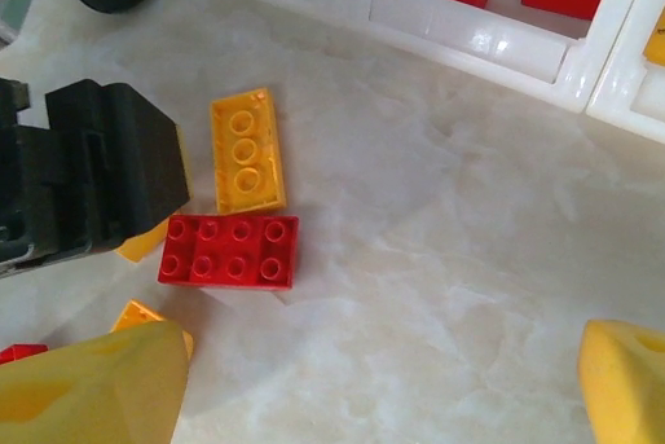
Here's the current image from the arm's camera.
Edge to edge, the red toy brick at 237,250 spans 32 mm.
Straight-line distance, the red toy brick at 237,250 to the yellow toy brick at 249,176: 41 mm.
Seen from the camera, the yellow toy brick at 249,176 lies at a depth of 253 mm.
